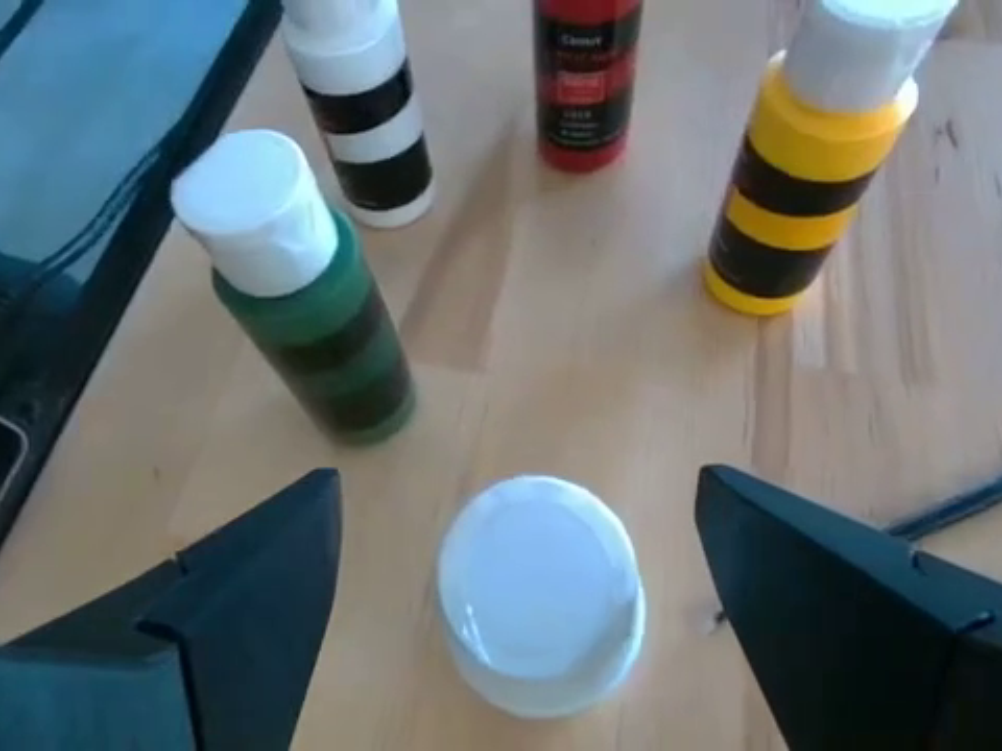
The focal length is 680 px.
Input: Suppose someone at the camera is told the yellow bottle located at 838,97 is leftward of the teal bottle located at 295,282. Were they told the truth?
a) no
b) yes
Output: a
Input: Tap the white-capped paint bottle located at 393,170 on its side nearest the yellow bottle located at 838,97. Does it scoot right or left as the camera sees it?
a) right
b) left
Output: b
Input: Does reaching the white-capped paint bottle located at 393,170 with the camera take a longer move than reaching the teal bottle located at 295,282?
a) no
b) yes
Output: b
